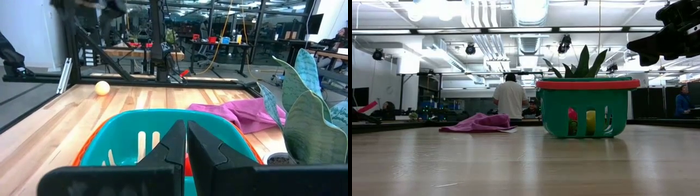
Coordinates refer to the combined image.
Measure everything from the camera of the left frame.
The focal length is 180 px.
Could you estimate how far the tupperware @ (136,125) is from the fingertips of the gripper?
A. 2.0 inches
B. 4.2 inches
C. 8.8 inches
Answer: C.
